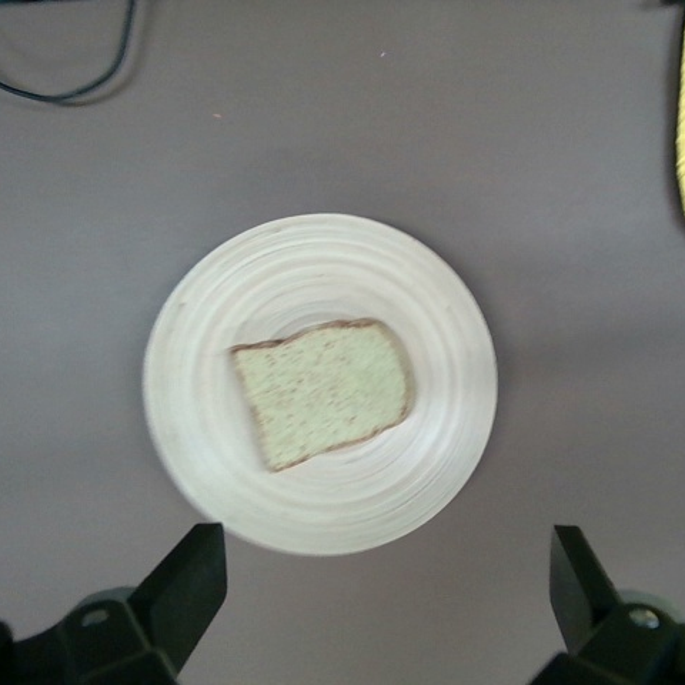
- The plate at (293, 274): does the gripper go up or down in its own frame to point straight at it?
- Up.
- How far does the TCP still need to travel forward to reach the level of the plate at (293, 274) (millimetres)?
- 325 mm.
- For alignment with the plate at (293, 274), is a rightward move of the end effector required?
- No.
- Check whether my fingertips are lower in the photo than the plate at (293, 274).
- Yes.
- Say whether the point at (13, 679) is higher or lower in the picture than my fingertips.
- Lower.
